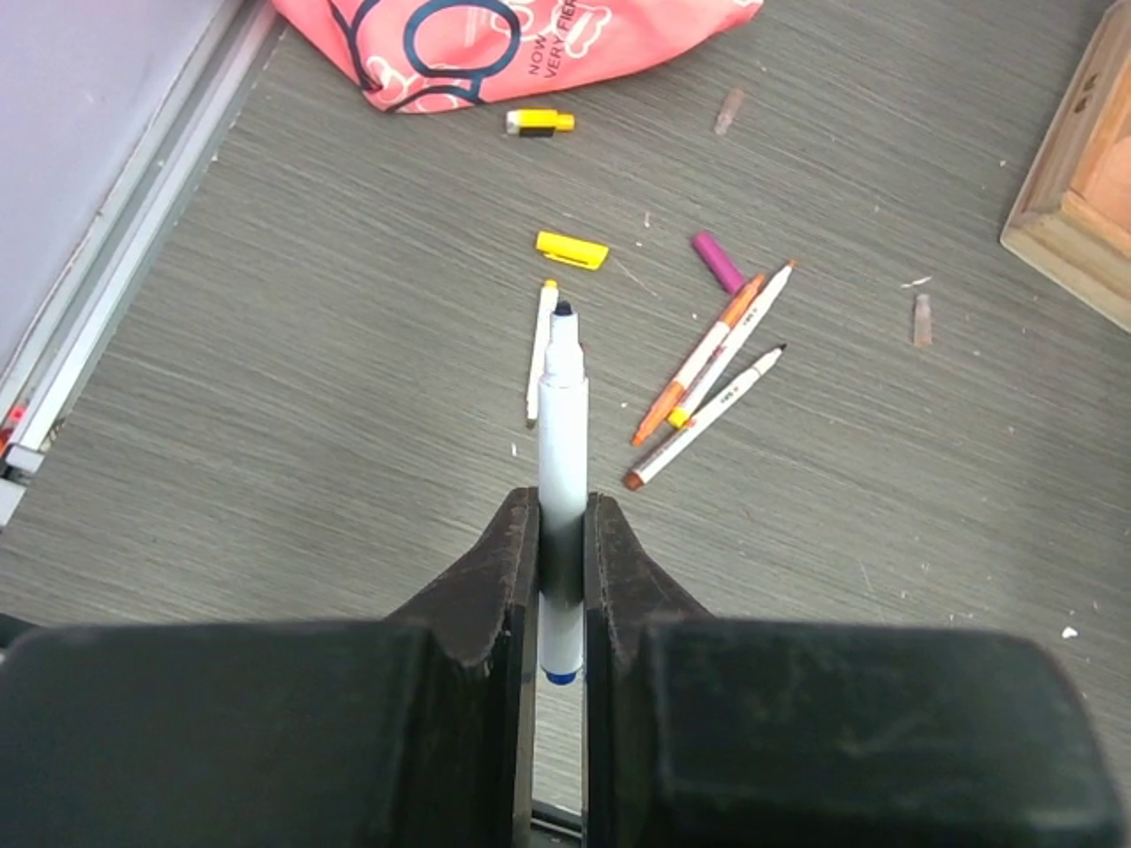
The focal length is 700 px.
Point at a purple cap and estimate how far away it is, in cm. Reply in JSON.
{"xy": [709, 248], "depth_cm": 42.3}
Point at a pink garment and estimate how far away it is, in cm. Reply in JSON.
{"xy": [433, 53], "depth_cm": 37.4}
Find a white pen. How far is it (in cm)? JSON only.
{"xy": [713, 410], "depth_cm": 40.6}
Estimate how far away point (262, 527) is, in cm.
35.9
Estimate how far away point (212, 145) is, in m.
0.392
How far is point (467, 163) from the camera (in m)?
0.413
